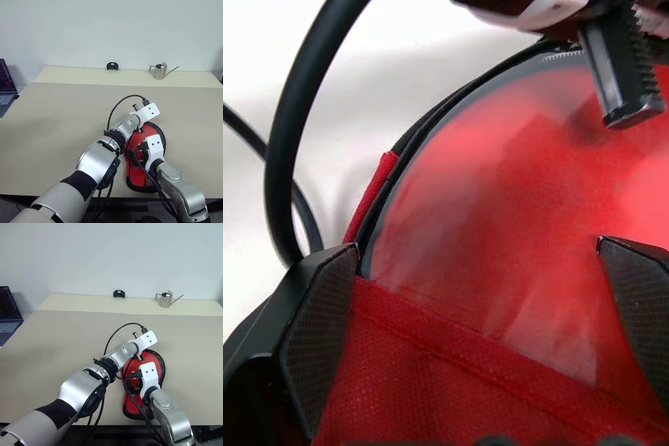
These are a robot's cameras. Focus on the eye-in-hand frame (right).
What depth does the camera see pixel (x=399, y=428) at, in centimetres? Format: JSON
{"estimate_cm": 8}

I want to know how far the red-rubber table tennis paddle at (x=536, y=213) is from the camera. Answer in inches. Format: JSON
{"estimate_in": 4}

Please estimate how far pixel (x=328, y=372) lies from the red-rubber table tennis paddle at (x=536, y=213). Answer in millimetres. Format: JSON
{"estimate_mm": 72}

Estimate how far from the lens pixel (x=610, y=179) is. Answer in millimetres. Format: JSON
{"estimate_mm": 113}

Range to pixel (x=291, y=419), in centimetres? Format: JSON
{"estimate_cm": 6}

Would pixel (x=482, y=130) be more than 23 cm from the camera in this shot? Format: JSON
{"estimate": false}

